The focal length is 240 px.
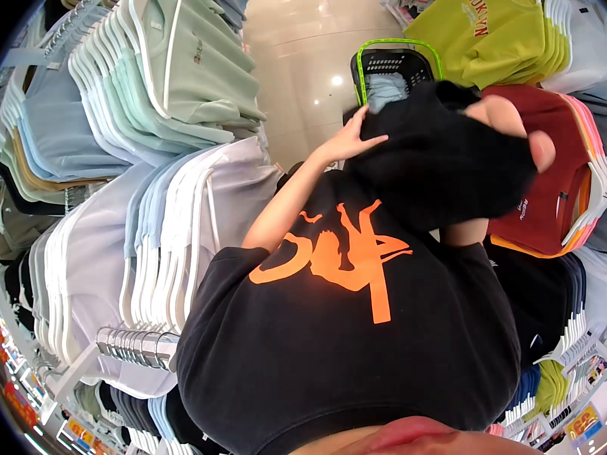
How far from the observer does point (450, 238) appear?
0.920 ft

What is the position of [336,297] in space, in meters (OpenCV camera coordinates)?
(0.031, 0.067, 0.216)

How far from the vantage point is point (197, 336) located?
0.664 ft

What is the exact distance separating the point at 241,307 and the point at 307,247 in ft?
0.32

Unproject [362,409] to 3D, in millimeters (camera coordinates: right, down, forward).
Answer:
(40, 130, 127)

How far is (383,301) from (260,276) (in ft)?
0.44

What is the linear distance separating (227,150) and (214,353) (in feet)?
1.27

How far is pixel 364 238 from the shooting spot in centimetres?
29.8

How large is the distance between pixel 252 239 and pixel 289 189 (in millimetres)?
97

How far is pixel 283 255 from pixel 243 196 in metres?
0.35

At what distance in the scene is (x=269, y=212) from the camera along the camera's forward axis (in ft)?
1.21

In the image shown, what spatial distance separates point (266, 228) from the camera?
35.3 cm

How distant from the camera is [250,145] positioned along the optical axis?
0.56m

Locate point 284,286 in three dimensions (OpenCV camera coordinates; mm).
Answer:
(-19, 58, 230)

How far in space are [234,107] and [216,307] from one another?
506 mm

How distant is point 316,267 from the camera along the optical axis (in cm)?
24.2

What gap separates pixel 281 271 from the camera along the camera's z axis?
0.24 m

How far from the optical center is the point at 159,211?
34.3 centimetres
